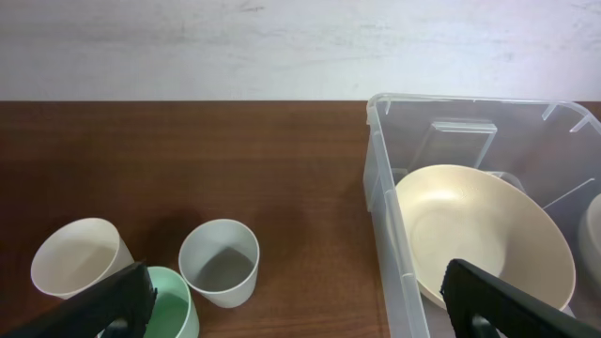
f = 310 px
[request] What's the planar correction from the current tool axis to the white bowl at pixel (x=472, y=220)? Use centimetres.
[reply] right 22.3 and down 16.1
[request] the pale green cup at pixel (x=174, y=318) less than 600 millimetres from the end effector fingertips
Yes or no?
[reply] yes
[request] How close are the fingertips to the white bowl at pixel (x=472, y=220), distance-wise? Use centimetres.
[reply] 37.6
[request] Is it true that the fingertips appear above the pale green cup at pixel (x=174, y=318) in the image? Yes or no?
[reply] yes
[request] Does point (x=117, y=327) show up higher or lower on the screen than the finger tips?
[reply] lower
